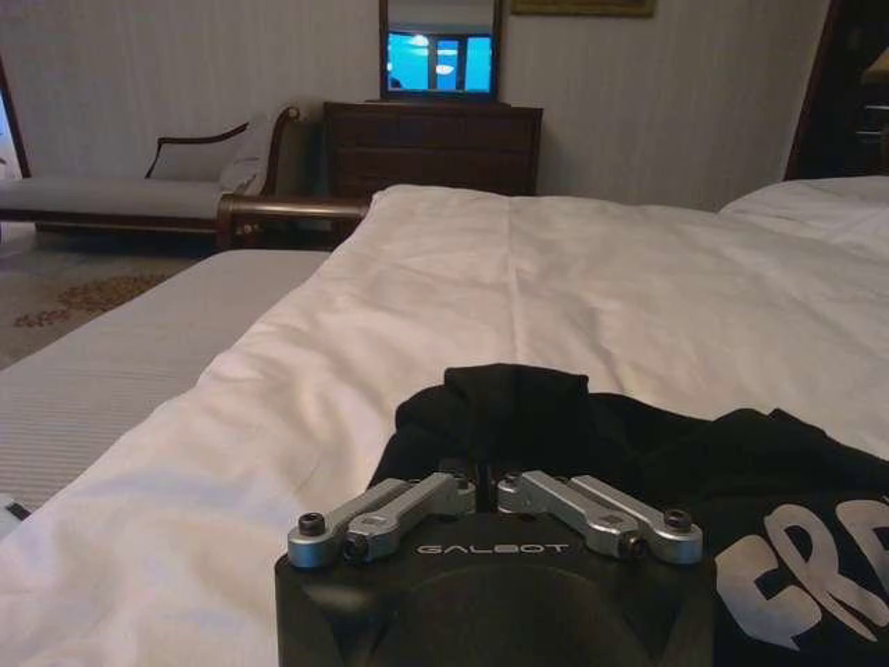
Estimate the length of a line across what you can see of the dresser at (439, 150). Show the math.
Actual size ≈ 110.2 cm
Endpoints: (327, 150), (538, 150)
Size in the image = 538 − 327 = 211 px
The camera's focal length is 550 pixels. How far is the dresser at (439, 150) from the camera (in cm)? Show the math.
Distance from the camera = focal length × actual size / size in the image = 550 × 110.2 / 211 = 287.3 cm
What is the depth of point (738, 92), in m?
3.090
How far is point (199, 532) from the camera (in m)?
0.287
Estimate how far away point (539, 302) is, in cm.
62.3
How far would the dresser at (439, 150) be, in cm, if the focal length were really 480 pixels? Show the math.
Distance from the camera = focal length × actual size / size in the image = 480 × 110.2 / 211 = 250.7 cm
